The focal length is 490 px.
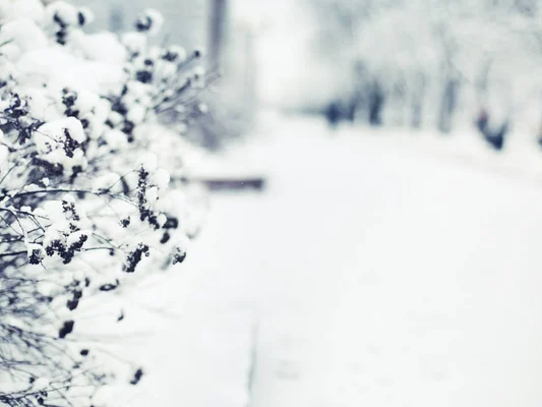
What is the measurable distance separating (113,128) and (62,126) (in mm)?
807

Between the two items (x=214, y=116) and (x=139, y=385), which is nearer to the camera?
(x=139, y=385)

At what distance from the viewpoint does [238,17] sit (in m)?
24.1

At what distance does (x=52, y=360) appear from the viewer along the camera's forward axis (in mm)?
2291

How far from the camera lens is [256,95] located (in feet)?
91.7

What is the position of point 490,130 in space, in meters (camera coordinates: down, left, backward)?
(-2.61, -7.89, -17.56)

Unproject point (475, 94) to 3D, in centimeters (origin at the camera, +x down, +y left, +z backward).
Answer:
(-589, -1101, -2634)

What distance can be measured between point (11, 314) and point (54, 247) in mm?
995

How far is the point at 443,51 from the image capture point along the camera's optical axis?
20367 mm

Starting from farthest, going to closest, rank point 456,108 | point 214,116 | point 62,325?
1. point 456,108
2. point 214,116
3. point 62,325

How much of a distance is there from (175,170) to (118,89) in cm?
80

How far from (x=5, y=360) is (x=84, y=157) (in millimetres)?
951

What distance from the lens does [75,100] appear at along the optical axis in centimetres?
199

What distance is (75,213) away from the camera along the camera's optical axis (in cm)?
174

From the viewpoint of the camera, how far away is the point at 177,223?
208cm

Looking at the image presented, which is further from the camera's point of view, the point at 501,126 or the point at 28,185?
the point at 501,126

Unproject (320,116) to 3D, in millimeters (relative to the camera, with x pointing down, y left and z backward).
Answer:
(-9802, -5607, -54832)

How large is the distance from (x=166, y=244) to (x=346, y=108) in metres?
40.5

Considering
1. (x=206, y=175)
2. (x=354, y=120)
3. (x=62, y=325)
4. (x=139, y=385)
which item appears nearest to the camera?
(x=62, y=325)

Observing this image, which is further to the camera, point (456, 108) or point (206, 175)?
point (456, 108)

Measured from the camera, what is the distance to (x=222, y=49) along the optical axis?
1412 centimetres

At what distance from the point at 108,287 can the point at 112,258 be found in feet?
2.07

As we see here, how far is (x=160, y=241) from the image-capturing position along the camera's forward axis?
210cm
